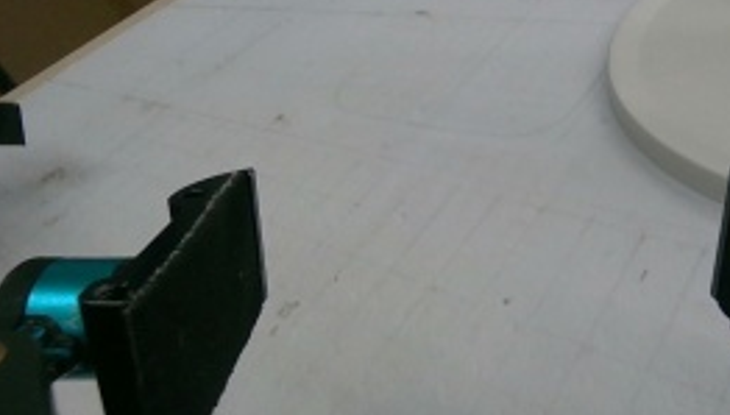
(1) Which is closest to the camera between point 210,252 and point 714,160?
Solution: Point 210,252, I think.
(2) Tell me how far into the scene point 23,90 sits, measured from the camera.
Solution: It's roughly 588 mm from the lens.
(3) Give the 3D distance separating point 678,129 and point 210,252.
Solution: Around 186 mm, point to point.
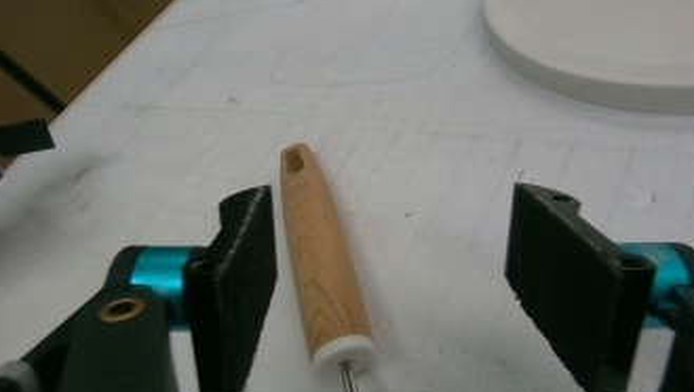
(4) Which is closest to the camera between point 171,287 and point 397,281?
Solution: Point 171,287, I think.
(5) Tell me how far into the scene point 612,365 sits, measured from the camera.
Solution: It's roughly 70 mm from the lens.
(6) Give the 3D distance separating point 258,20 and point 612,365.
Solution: Around 390 mm, point to point.
